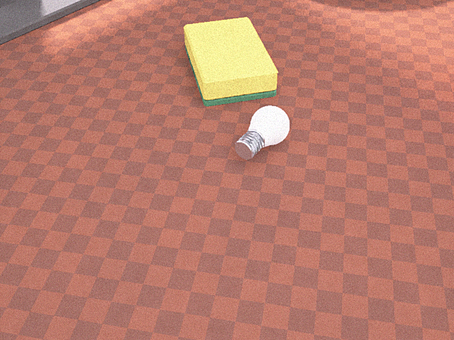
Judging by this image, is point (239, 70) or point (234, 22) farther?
point (234, 22)

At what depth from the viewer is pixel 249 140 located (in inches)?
14.77

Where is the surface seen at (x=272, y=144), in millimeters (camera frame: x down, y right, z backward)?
(-20, 35, -394)

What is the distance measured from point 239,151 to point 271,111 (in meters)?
0.039

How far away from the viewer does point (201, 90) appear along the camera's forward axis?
443 millimetres

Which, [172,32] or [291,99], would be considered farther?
[172,32]

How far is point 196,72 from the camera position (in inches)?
17.75

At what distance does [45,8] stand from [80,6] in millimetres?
37

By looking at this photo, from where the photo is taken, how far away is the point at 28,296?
308mm

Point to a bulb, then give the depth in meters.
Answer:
[263,132], 0.381 meters

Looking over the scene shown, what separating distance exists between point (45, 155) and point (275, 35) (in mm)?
261

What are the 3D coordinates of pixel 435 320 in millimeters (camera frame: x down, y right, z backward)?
(86, 118, -293)

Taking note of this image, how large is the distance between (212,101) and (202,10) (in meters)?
0.174

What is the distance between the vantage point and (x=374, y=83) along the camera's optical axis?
0.463 m

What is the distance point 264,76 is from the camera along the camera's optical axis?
0.432 meters

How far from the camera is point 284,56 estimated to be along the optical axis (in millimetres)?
497

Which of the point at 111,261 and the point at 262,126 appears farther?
the point at 262,126

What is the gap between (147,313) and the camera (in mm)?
299
